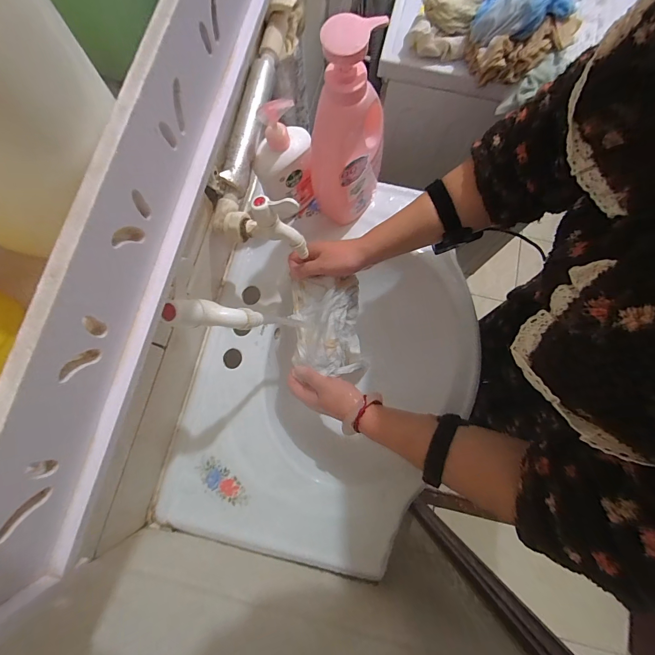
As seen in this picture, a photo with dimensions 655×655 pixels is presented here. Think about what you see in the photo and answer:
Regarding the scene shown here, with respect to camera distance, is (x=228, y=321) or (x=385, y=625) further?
(x=385, y=625)

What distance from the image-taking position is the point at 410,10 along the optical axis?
67.9 cm

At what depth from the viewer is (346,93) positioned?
373 millimetres

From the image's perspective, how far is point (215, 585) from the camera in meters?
0.409

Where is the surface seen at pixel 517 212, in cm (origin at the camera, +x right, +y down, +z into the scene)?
(22.5, -13.7, 41.4)

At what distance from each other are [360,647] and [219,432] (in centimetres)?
31.5

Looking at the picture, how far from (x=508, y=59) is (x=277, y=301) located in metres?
0.507

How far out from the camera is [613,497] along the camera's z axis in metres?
0.241

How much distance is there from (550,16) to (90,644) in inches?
36.05

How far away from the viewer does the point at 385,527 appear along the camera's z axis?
50.1cm

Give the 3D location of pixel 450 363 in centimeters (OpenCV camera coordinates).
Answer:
(22.4, 6.6, 63.6)

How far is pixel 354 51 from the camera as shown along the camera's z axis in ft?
1.075

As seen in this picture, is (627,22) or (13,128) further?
(627,22)

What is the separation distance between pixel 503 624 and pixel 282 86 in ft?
2.775

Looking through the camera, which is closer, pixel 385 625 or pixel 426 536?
pixel 385 625

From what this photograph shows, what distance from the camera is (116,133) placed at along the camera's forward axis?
127 mm

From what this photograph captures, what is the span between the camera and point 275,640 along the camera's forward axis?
1.110ft

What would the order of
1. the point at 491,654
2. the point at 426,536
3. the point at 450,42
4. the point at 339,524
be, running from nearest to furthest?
1. the point at 491,654
2. the point at 339,524
3. the point at 450,42
4. the point at 426,536

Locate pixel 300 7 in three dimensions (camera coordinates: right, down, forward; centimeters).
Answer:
(-3.9, -46.1, 50.5)

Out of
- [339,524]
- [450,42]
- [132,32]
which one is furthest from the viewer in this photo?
[450,42]

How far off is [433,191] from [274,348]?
33.3 centimetres

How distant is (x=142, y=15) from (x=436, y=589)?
71.8 cm

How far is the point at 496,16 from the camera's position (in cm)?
50.1
